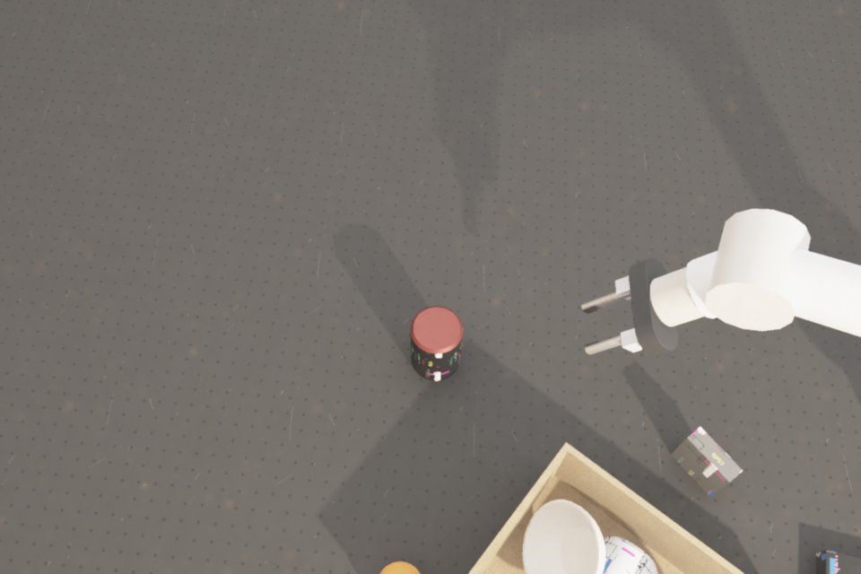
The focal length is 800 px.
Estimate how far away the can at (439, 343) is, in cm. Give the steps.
True size ≈ 7.0 cm
Opposite edges: (411, 343), (461, 343)
Size in the image = 461 − 411 = 50 px
Distance = focal length × true size / size in the image = 800 × 7.0 / 50 = 112.0 cm
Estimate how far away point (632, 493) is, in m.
1.011
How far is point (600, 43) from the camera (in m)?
1.539
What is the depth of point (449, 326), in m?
1.129
